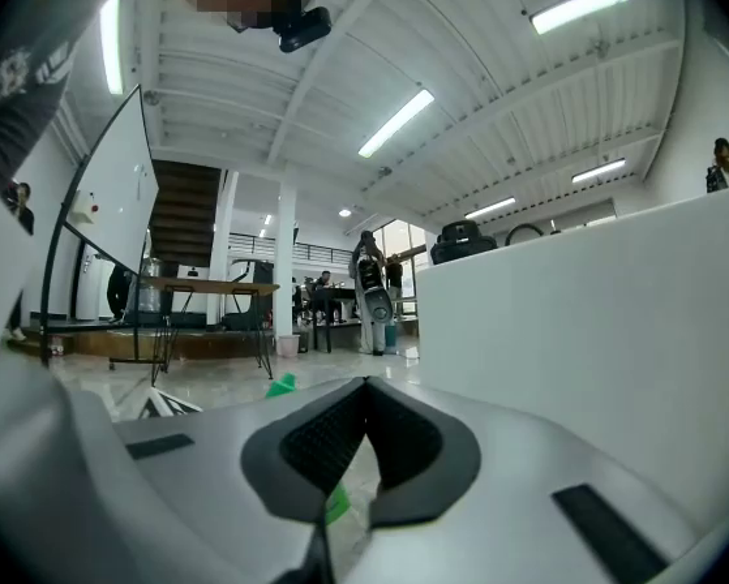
Q1. Camera-wise, the point at x=428, y=231 or the point at x=333, y=317, which is closer?
A1. The point at x=333, y=317

Q2. What is the distance between the point at x=500, y=334 and the point at x=261, y=395, measured point to point?
A2. Roughly 1.34 m

Q3. Out of the point at x=219, y=175 and the point at x=261, y=395, which one is the farther away?
A3. The point at x=219, y=175

Q4. Which lies at a shorter distance from the camera: the point at x=500, y=334 or the point at x=449, y=244?
A4. The point at x=500, y=334

Q5. What's the camera depth reading for the point at x=232, y=188?
A5. Roughly 2.85 m

